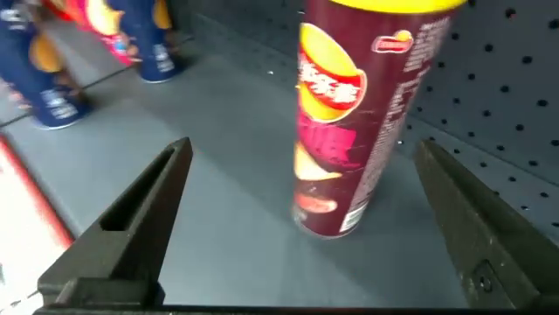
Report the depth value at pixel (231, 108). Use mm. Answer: 384 millimetres from the camera.
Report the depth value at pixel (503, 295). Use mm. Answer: 72 millimetres from the camera.
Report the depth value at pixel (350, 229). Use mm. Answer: 257 millimetres from the camera.
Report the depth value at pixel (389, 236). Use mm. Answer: 265 millimetres from the camera.
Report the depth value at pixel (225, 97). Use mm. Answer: 398 millimetres from the camera.
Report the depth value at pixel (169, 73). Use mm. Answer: 405 millimetres from the camera.
